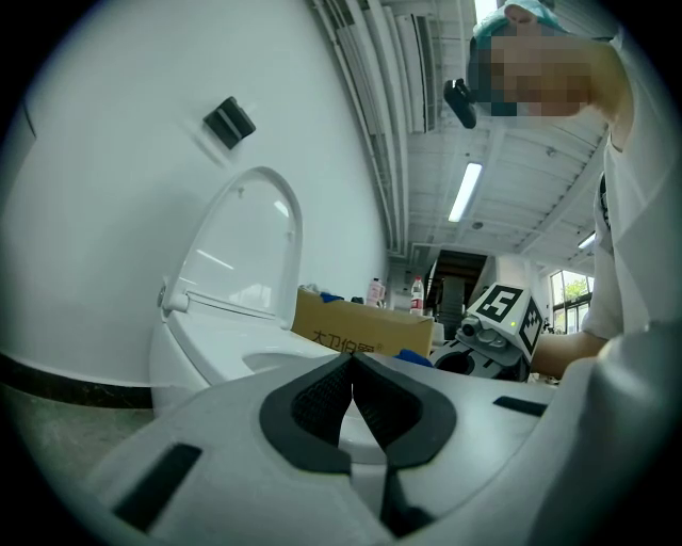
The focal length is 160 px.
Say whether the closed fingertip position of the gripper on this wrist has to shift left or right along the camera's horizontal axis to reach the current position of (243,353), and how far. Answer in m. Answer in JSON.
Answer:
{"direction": "left", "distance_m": 0.192}

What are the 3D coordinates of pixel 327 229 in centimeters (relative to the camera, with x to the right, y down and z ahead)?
(-13.8, -34.9, 125.9)

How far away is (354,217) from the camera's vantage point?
173.2 centimetres

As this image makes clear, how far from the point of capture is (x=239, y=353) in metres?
0.231

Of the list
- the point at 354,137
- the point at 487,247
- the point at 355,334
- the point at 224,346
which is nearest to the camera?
the point at 224,346

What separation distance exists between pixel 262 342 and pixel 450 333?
11.923 ft

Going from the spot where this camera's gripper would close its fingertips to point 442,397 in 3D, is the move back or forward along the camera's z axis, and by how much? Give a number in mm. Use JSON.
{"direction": "back", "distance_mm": 59}

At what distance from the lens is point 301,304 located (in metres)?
0.908

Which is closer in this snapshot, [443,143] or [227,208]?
[227,208]

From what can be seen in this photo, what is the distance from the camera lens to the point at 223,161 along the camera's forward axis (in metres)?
0.452

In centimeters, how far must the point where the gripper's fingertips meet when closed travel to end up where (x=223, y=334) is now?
29.7

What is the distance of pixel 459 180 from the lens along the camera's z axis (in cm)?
194.9

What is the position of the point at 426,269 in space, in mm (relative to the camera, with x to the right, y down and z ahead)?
(2311, -118, 4272)

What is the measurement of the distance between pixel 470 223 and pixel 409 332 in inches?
114.31

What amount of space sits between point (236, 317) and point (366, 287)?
229.0 cm

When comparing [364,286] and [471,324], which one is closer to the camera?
[471,324]

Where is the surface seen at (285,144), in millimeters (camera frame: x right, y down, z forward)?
(-321, -692, 699)

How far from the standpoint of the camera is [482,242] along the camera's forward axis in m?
2.906

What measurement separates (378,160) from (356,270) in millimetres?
1531

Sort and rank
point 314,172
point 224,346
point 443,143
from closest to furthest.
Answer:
point 224,346, point 314,172, point 443,143

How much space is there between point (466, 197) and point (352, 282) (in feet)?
6.654

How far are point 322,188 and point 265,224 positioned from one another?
74.3cm

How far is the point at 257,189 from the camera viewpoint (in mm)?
470

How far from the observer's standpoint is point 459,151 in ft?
5.146

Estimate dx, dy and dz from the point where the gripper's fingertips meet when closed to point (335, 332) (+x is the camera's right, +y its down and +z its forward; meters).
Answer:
(-0.058, 0.248, 0.687)

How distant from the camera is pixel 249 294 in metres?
0.450
